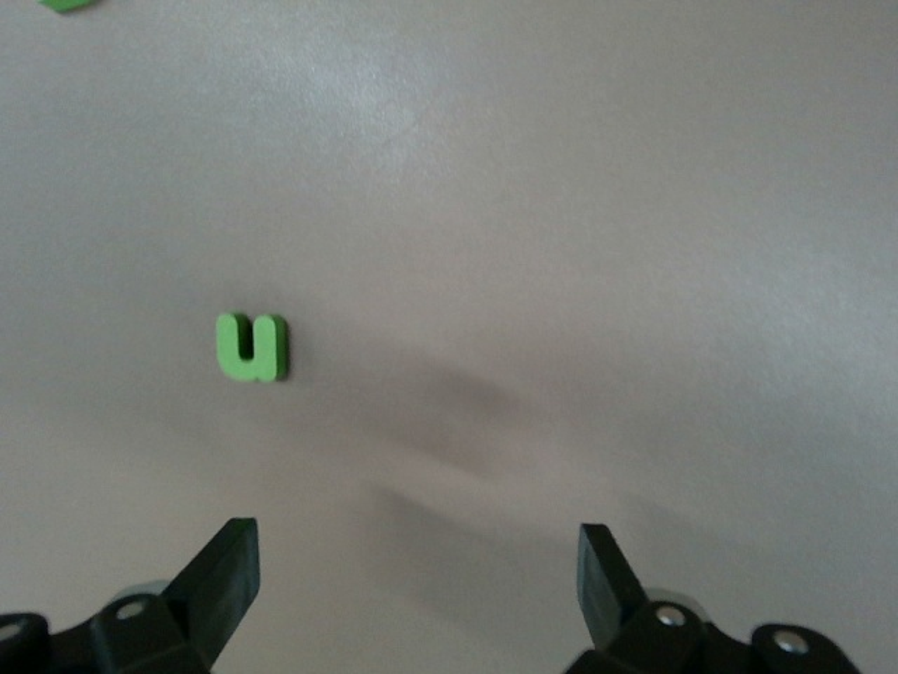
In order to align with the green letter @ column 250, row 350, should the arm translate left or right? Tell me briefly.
Looks like left.

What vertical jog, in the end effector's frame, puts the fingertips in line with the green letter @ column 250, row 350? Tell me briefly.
6 cm up.

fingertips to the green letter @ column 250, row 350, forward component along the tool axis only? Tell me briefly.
About 4 cm along the axis.

